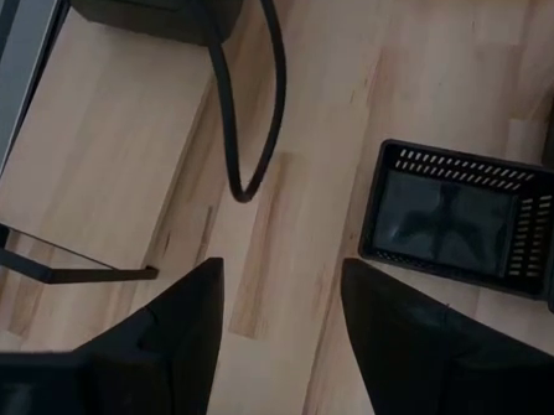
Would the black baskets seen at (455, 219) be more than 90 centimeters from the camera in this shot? No.
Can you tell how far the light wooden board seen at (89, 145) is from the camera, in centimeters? About 41.9 centimeters.
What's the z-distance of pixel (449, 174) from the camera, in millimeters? About 402 millimeters from the camera.
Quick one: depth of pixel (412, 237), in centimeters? 41.2 centimeters.
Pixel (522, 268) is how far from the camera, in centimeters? Looks like 37.4 centimeters.
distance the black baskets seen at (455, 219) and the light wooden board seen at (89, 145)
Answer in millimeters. 387 millimeters
